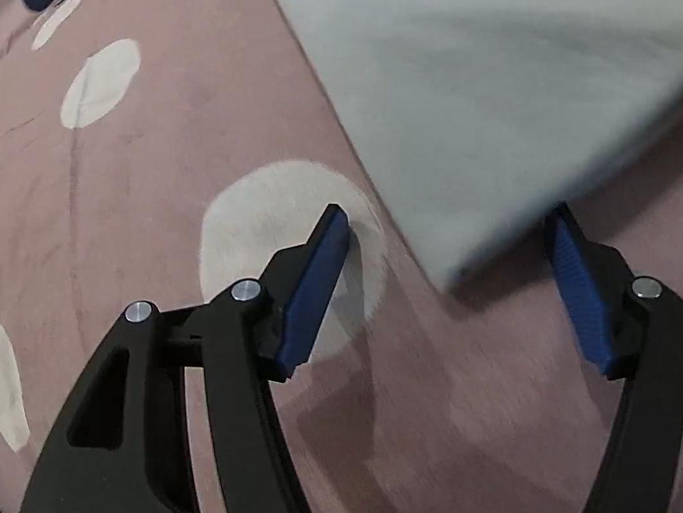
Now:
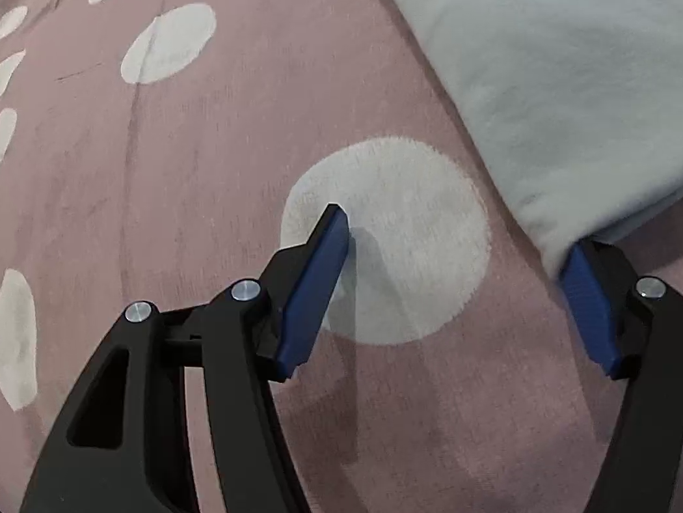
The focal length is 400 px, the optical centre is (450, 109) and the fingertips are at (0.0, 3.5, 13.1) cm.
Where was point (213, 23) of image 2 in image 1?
[137, 59]
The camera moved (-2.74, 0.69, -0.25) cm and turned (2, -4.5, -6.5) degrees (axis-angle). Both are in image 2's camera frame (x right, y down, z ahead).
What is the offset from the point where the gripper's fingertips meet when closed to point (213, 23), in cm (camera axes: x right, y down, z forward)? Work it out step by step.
Same point in image 1: (137, 59)
Lens distortion: too large to triangulate
Depth ≈ 19.1 cm
Right of the camera ≈ -13.3 cm
Down from the camera ≈ -4.8 cm
From the fingertips = (right, down, depth) − fingertips = (-13.3, -4.8, 19.1) − (0.0, 3.5, 13.1) = (-13.3, -8.3, 6.0) cm
Between the fingers? no
